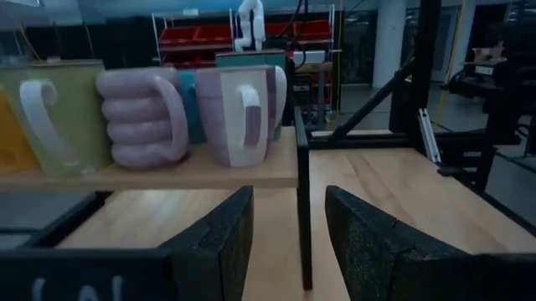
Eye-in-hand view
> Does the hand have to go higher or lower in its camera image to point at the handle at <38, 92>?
up
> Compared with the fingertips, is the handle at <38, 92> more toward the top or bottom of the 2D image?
top
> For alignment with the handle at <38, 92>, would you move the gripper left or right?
left
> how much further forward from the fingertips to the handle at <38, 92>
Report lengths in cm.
14.8 centimeters
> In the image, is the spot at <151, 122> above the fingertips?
yes
